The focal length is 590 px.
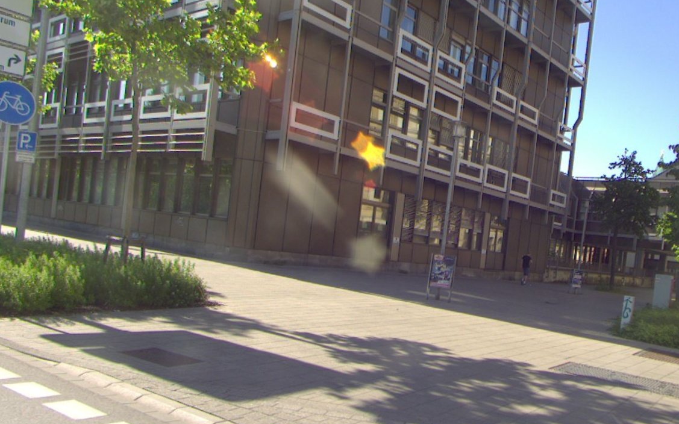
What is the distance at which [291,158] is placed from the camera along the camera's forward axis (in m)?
22.6

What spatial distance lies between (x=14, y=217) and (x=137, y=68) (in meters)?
28.1

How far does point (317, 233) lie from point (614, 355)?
14.8m

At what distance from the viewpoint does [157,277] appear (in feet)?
34.4

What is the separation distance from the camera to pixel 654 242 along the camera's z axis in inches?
1980

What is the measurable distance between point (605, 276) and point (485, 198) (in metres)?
19.3

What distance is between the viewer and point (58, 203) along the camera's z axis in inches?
1272

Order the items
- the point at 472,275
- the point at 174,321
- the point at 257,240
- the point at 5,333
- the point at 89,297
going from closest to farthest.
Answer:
the point at 5,333 → the point at 174,321 → the point at 89,297 → the point at 257,240 → the point at 472,275

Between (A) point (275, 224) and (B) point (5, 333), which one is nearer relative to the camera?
(B) point (5, 333)

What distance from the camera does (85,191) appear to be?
31108 millimetres

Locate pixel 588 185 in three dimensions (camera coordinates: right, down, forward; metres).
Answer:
(24.46, -2.59, 55.79)

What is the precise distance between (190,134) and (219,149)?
1.63 m

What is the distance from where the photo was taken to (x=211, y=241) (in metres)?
22.4

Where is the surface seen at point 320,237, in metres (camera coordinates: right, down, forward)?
(-0.67, 0.98, 23.65)

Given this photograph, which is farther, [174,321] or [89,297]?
[89,297]

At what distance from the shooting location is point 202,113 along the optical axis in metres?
23.6

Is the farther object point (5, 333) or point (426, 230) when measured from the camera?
point (426, 230)

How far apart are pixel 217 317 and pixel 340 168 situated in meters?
14.6

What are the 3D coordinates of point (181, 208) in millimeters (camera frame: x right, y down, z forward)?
(-6039, -74, 24711)

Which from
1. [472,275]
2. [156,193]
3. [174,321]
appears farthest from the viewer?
[472,275]

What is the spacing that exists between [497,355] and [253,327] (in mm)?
3873

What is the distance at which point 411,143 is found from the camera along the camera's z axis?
2579 centimetres

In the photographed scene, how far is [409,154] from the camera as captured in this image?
2720cm
